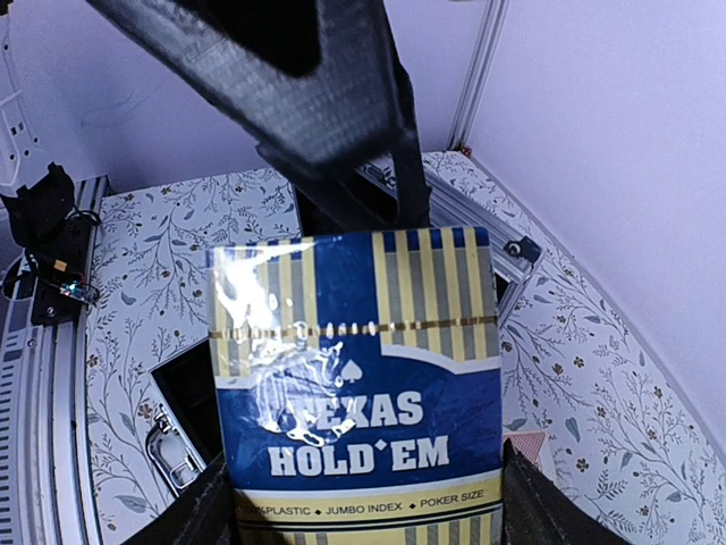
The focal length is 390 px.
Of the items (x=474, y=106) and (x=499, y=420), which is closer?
(x=499, y=420)

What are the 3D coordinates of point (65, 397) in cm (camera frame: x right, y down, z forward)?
(-31.4, 13.3, 30.6)

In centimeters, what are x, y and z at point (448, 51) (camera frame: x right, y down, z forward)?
(16.5, -43.3, 67.2)

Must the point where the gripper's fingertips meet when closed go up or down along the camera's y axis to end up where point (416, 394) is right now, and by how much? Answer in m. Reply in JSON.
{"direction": "up", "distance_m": 0.026}

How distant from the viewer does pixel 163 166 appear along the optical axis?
615 millimetres

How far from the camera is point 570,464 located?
0.342 metres

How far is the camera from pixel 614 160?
0.503 m

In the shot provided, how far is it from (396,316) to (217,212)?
0.519m

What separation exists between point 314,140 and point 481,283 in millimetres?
48

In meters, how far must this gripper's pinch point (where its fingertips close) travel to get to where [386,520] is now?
0.020

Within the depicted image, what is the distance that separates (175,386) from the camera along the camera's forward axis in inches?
12.82

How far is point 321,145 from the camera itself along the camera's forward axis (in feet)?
0.170

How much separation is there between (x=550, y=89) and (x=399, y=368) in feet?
2.243

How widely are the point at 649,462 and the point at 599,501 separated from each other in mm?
101

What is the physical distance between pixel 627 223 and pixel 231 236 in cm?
59.1

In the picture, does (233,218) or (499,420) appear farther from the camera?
(233,218)

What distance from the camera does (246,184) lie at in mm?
597

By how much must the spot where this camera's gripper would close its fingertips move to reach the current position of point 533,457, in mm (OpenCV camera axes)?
(164, 131, 233)

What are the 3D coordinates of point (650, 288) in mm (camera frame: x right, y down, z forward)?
(437, 28, 482)

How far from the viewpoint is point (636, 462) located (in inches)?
13.52

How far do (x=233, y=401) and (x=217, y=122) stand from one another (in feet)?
2.093

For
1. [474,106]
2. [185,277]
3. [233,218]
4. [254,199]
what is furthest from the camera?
[474,106]

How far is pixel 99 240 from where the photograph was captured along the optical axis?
1.522ft

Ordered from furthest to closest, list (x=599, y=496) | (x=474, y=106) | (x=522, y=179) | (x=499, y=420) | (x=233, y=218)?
1. (x=474, y=106)
2. (x=522, y=179)
3. (x=233, y=218)
4. (x=599, y=496)
5. (x=499, y=420)

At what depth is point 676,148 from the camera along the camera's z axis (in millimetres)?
399

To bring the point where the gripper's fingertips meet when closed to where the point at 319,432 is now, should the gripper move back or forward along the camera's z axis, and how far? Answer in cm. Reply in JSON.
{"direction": "back", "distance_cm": 1.7}
